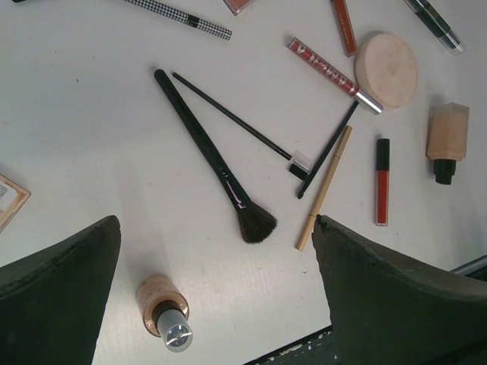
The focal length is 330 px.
Question: How long does the tan bottle at 449,114 measure from end to end? (in cm)
Answer: 9.9cm

